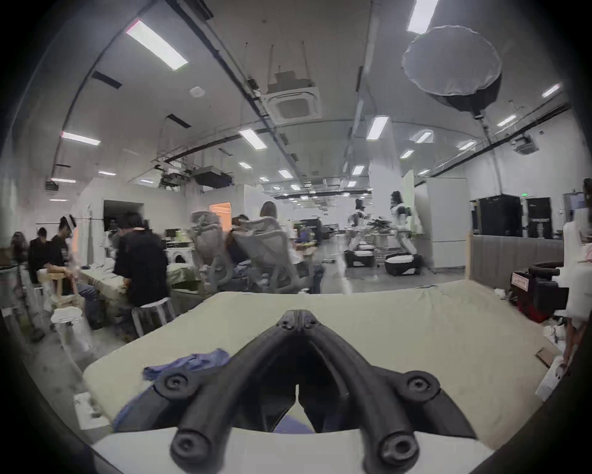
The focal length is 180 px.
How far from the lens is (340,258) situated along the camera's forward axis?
15.409 ft

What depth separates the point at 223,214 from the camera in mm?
6894

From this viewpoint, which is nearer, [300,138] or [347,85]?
[347,85]

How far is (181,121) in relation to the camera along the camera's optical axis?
441.4 centimetres

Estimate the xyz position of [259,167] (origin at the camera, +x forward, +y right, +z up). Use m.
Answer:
(7.594, -1.691, 3.256)

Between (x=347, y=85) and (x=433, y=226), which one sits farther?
(x=347, y=85)

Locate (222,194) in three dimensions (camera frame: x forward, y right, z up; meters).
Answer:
(6.928, -3.165, 1.847)

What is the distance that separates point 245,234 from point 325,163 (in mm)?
7654

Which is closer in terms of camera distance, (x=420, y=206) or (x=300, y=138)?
(x=420, y=206)

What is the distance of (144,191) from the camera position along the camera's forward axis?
15.686ft

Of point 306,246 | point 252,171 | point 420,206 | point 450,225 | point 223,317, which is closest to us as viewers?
point 223,317

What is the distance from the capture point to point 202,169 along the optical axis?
18.630 ft

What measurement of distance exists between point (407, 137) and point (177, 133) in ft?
29.771

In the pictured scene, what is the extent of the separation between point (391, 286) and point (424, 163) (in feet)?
22.236

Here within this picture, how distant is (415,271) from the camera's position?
2.606m

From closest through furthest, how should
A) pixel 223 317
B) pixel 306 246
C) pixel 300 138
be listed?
pixel 223 317 → pixel 306 246 → pixel 300 138

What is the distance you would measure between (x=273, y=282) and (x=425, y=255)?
124.73 inches

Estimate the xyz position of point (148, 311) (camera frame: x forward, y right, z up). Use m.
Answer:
(0.931, -1.105, -0.551)

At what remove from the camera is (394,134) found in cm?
544.4

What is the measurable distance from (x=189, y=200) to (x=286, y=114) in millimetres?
5782

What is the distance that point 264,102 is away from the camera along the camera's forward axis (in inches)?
98.68

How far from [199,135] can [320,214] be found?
6.086 meters

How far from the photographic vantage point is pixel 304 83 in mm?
2241
